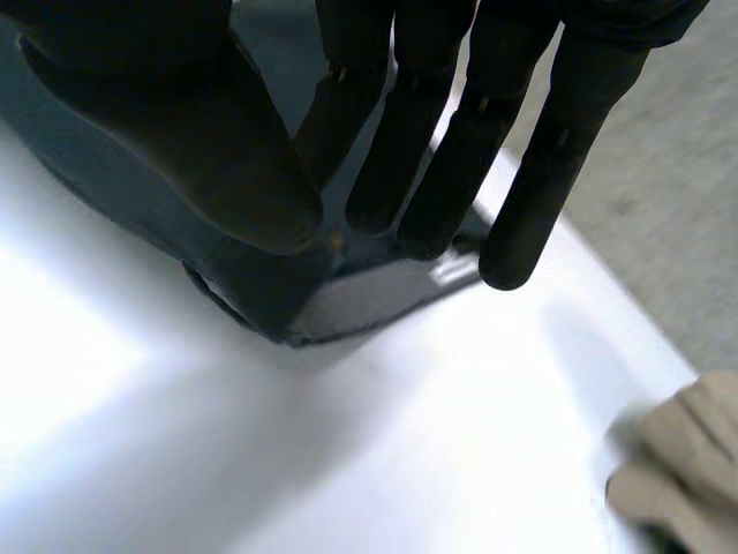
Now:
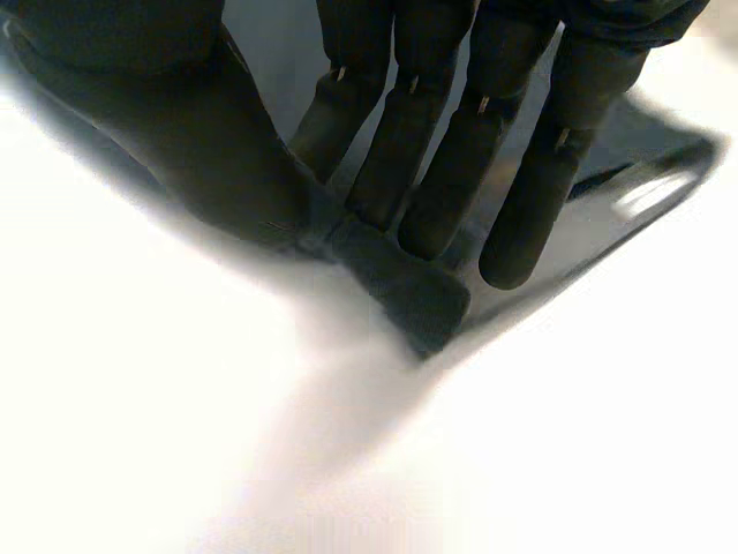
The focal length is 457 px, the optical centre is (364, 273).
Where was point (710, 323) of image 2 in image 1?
[480, 369]
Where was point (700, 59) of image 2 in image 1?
hidden
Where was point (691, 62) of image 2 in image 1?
hidden
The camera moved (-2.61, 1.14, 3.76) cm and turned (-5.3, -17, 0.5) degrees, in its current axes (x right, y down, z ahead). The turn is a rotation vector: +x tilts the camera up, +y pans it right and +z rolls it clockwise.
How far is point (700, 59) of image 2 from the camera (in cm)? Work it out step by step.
In image 1: hidden, so can't triangulate
Depth by eye ≈ 53.8 cm
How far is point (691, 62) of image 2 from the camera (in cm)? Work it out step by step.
In image 1: hidden, so can't triangulate
Depth by eye ≈ 52.1 cm
